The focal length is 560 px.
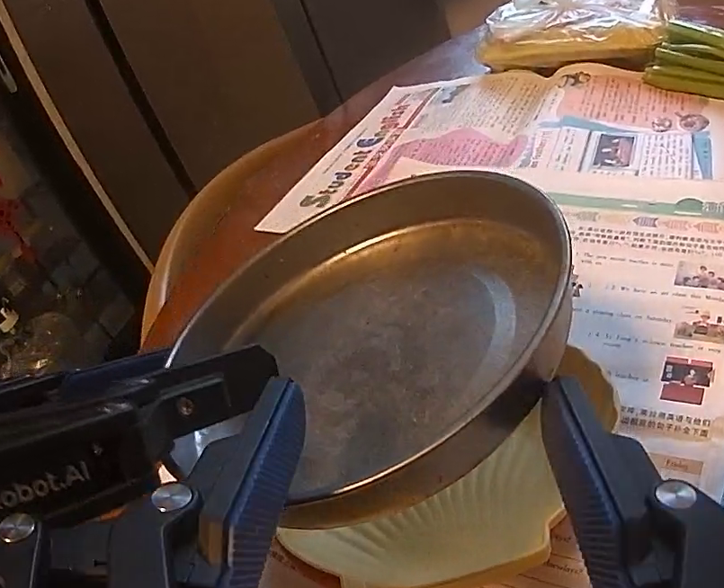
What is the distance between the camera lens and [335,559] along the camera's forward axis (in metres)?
0.195

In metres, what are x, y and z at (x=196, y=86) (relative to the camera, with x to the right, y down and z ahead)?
(-0.351, -0.417, 1.048)

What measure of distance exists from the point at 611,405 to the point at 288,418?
6.58 inches

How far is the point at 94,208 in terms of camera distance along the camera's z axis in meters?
1.605

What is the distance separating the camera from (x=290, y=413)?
0.113m

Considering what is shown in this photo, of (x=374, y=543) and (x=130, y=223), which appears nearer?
(x=374, y=543)

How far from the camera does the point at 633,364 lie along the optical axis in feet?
0.813

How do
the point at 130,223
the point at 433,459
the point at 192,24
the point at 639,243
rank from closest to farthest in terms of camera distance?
the point at 433,459, the point at 639,243, the point at 192,24, the point at 130,223

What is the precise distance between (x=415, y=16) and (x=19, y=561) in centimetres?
138.4

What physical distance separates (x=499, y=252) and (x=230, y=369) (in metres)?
0.087

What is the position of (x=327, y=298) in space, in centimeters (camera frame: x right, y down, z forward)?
(-1.2, 0.1, 19.1)

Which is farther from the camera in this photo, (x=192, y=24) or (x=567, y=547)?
(x=192, y=24)

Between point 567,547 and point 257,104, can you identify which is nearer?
point 567,547

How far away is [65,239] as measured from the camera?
64.41 inches

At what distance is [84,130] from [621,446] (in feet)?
5.206

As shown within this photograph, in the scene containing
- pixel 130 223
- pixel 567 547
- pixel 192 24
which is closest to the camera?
pixel 567 547

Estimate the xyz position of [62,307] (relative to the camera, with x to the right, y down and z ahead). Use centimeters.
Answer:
(-98.8, 6.4, 162.9)

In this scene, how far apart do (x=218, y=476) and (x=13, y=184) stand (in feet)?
5.638

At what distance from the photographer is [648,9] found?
46.2 cm

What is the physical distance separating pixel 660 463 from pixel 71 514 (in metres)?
0.220

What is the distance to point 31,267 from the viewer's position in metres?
1.531

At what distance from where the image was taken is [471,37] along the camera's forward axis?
26.77 inches

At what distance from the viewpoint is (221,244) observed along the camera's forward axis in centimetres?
48.4
